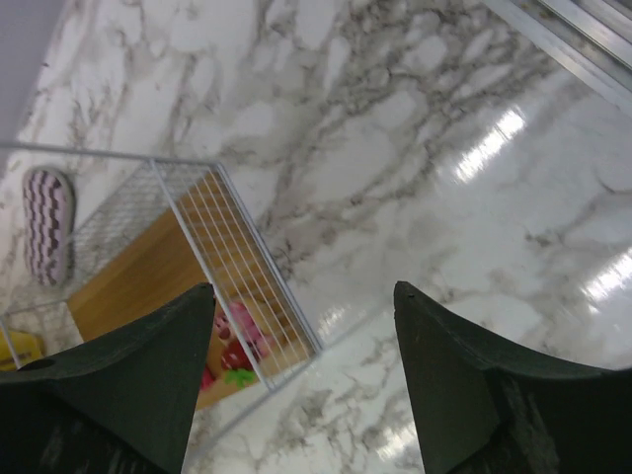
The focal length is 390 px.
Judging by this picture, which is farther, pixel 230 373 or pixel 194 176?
pixel 194 176

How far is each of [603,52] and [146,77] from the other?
386 mm

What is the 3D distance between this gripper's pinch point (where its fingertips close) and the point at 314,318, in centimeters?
19.9

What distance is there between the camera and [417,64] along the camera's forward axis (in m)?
0.28

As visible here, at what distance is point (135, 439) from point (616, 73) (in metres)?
0.30

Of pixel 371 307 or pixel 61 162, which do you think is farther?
pixel 61 162

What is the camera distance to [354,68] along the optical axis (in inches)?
11.69

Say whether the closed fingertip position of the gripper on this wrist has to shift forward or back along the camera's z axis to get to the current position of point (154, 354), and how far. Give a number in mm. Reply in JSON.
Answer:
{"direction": "back", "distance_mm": 55}

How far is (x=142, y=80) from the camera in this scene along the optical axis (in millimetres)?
394

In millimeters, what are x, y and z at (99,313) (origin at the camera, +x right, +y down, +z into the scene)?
(-260, 88, 455)

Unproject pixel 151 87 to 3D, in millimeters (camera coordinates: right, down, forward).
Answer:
(-170, -154, 390)

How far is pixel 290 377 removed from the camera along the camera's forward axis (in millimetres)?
356

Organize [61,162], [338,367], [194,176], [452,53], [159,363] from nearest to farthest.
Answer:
[159,363] < [452,53] < [338,367] < [194,176] < [61,162]

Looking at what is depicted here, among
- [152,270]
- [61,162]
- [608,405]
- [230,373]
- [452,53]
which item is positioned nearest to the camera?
[608,405]

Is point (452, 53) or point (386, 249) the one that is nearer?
point (452, 53)

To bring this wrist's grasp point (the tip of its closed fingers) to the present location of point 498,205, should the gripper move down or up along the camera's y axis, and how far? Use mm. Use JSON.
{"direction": "up", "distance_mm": 43}

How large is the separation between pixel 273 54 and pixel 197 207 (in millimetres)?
153

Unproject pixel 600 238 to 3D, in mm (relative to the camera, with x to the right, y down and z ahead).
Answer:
(179, 0, 243)

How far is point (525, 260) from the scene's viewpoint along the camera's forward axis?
0.26m

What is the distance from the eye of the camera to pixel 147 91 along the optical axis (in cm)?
39.3

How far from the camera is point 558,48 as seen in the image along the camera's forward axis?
0.791 feet

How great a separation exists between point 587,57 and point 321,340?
279 mm

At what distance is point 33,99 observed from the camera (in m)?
0.48

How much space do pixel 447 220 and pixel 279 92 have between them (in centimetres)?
17.4

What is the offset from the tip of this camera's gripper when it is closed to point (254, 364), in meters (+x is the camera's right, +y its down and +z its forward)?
(-0.039, 0.069, 0.123)

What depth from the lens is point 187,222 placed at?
376 millimetres

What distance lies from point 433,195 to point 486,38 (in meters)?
0.11
